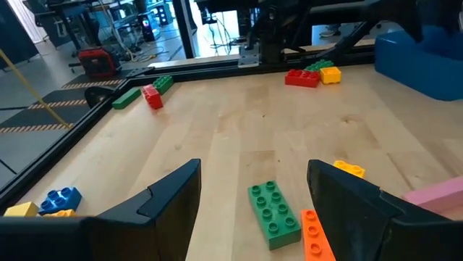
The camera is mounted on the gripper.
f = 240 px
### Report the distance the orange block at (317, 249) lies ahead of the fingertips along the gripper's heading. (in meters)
Around 0.05 metres forward.

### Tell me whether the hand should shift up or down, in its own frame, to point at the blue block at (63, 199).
It's down.

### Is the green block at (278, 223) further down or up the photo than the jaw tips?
The green block at (278, 223) is further down in the photo.

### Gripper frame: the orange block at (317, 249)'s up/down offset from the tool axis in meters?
You need 0.10 metres down.

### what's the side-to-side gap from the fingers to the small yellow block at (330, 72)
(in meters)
Should be 0.18 metres to the right.

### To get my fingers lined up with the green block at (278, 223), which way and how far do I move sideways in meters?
0.03 metres to the right, roughly.

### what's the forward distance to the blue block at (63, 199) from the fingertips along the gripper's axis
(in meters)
Looks like 0.13 metres.

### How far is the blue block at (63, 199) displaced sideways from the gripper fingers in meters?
Should be 0.21 metres to the left.

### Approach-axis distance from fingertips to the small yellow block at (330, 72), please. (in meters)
Approximately 0.38 metres.

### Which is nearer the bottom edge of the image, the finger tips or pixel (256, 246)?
Pixel (256, 246) is closer to the bottom edge than the finger tips.

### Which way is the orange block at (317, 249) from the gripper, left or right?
Right, judging by the image.

